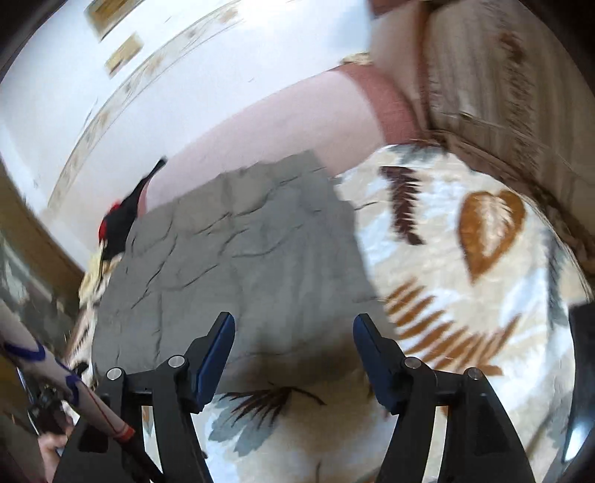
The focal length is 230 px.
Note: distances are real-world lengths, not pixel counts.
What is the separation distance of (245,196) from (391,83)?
0.46 m

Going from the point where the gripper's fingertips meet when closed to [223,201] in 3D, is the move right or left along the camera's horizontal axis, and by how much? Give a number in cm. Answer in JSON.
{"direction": "left", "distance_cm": 9.8}

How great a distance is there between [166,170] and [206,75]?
1.158 feet

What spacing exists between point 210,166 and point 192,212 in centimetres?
22.8

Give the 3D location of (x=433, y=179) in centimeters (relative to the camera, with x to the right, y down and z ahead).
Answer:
(22.1, -12.3, 30.1)

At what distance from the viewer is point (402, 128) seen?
0.41 meters

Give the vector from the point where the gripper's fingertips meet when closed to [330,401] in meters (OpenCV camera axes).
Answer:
(0.033, 0.099, 0.053)

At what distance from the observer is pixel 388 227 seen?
0.938 ft

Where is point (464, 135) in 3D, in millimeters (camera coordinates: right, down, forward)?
(320, -228, 296)

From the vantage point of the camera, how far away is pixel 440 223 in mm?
247

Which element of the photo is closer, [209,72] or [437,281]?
[437,281]

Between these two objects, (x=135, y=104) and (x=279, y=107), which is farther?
(x=135, y=104)

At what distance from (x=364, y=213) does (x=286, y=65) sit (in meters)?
0.59

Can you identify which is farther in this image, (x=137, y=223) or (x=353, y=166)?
(x=353, y=166)

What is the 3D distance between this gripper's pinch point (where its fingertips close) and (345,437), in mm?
129

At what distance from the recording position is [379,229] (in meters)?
0.29

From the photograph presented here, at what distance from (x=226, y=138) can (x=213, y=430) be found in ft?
1.84

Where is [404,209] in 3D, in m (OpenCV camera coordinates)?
(0.154, -0.067, 0.291)

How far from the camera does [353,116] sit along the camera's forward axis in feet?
1.33

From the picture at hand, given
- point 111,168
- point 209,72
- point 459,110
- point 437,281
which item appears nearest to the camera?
point 437,281

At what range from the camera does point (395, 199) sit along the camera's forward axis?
31.2 cm

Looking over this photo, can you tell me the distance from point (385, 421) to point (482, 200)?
29.7cm

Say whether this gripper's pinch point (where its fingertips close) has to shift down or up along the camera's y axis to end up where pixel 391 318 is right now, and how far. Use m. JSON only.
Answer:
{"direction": "down", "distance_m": 0.025}

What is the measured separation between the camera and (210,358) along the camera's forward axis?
0.08 m

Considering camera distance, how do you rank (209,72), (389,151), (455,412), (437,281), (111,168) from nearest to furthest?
(455,412) < (437,281) < (389,151) < (209,72) < (111,168)

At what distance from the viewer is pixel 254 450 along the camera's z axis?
0.17 m

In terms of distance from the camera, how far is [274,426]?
0.18m
